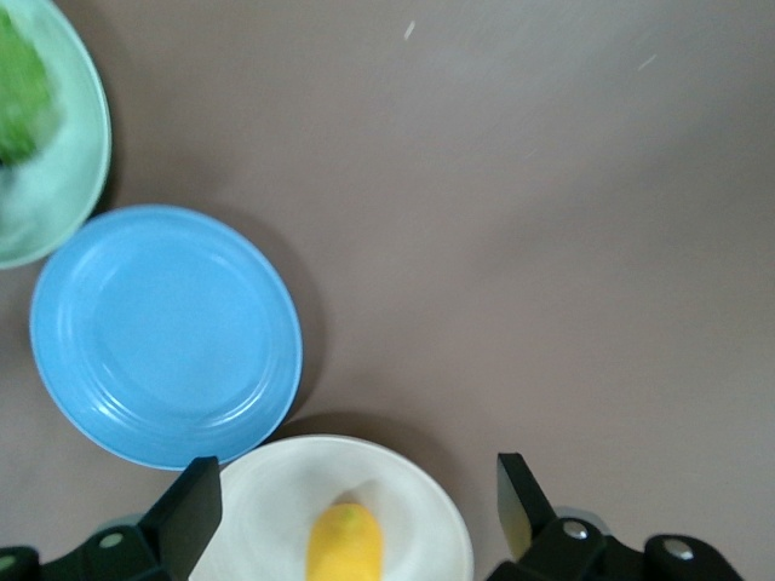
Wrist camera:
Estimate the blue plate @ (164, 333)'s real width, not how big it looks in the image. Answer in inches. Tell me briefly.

7.6 in wide.

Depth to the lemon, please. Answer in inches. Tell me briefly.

It's about 12.7 in away.

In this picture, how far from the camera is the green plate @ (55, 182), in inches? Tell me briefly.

12.8 in, roughly.

